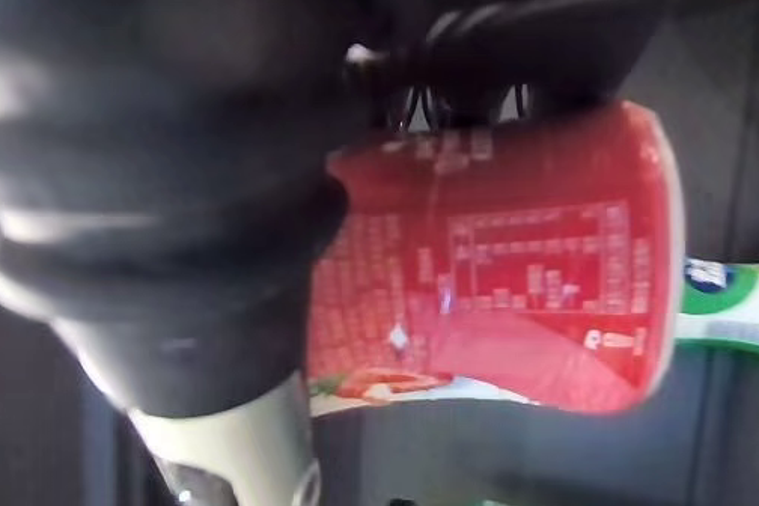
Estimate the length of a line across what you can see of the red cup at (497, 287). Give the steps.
Actual size ≈ 4.8 cm
Edges: (491, 382), (508, 124)
Apparent size = √((508 − 491)² + (382 − 124)²) = 259 px
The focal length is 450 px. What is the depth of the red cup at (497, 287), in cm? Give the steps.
Distance from the camera = focal length × actual size / apparent size = 450 × 4.8 / 259 = 8.3 cm
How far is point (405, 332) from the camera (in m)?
0.085
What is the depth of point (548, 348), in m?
0.081
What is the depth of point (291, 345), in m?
0.069
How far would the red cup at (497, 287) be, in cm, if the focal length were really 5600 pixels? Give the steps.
Distance from the camera = focal length × actual size / apparent size = 5600 × 4.8 / 259 = 103.8 cm
